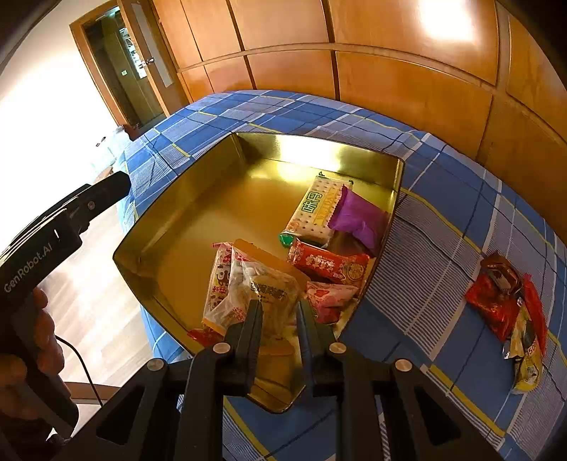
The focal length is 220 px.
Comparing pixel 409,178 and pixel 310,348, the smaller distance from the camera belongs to pixel 310,348.
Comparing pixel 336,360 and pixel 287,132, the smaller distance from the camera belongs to pixel 336,360.
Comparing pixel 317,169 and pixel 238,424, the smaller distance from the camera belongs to pixel 238,424.
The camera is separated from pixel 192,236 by 27.5 cm.
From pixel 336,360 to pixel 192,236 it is 25.4 cm.
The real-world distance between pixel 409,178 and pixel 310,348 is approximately 27.7 cm.
